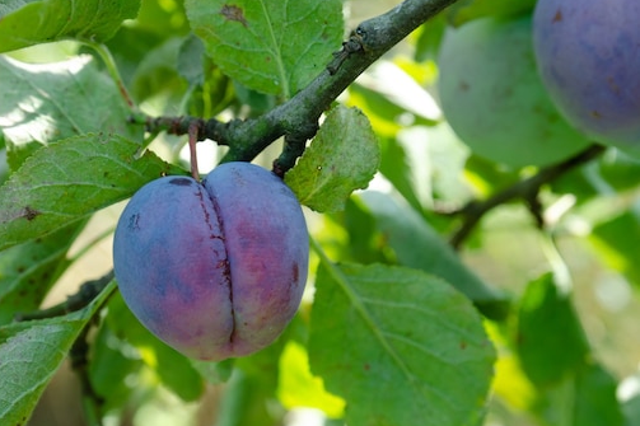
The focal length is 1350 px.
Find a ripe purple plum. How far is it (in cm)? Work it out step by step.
Pixel: (213, 260)
Endpoints: (124, 298), (304, 219)
Apparent span = √((304 - 124)² + (298 - 219)²) = 197 px
Physical span ≈ 4.3 cm
Distance from the camera = focal length · physical span / apparent span = 1350 · 4.3 / 197 = 29.5 cm
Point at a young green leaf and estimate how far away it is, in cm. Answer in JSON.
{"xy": [60, 190], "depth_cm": 31.2}
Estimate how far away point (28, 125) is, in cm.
35.4
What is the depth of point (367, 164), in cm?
30.7
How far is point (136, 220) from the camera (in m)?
0.300
